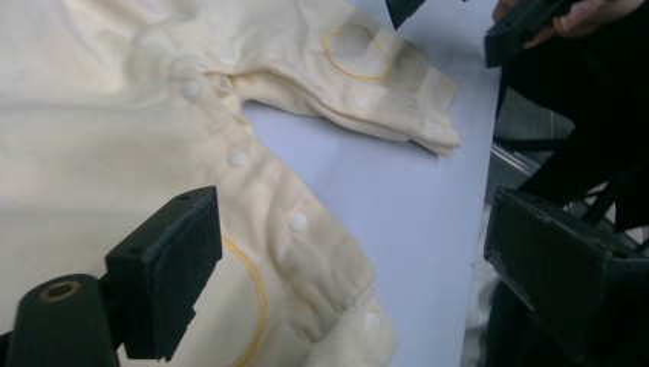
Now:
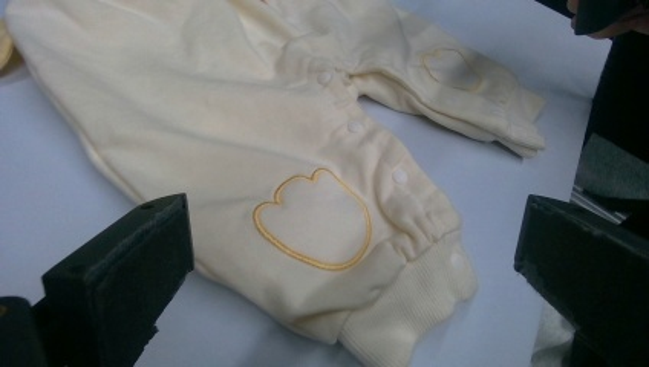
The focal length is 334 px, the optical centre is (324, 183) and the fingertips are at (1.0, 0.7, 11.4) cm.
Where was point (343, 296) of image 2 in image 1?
out of view
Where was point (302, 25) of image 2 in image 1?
[159, 3]
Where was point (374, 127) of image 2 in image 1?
[262, 156]
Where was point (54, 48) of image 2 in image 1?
out of view
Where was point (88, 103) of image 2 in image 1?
out of view
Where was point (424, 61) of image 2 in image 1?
[326, 44]
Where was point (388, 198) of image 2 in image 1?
[285, 254]
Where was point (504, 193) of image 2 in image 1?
[422, 205]
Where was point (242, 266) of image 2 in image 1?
out of view
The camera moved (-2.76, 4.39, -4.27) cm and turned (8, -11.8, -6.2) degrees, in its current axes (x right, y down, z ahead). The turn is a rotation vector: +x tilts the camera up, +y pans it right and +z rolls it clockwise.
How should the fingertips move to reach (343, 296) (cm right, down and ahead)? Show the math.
Same point in image 1: out of view, so can't triangulate
Depth: about 14.9 cm
Right of the camera = (x - centre x) * depth / focal length = (343 - 324) * 14.9 / 334 = 0.8 cm
Down from the camera = (y - centre y) * depth / focal length = (296 - 183) * 14.9 / 334 = 5.0 cm
From the fingertips = (right, down, depth) - fingertips = (0.8, 5.0, 14.9) - (1.0, 0.7, 11.4) = (-0.2, 4.3, 3.5) cm
Between the fingers? no
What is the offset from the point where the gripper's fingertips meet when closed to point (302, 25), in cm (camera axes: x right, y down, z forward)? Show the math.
Same point in image 1: (159, 3)
Lens distortion: small
With the camera's turn undone = (159, 3) rotated by (-8, 11.8, 6.2) degrees = (260, 58)
Parallax in x = 260 - 302 = -42 px
Pixels from centre = 260 - 324 = -64 px
Depth = (focal length * move right - pixels from centre * move ahead) / parallax = (334 * (-2.76) - (-64) * (-4.27)) / (-42) = (-921.84 - 273.28) / (-42) = -1195.12 / (-42) = 28.5 cm
Right of the camera: about -1.9 cm
Down from the camera: about -13.7 cm
From the fingertips = (right, down, depth) - fingertips = (-1.9, -13.7, 28.5) - (1.0, 0.7, 11.4) = (-2.9, -14.4, 17.1) cm
Between the fingers? no
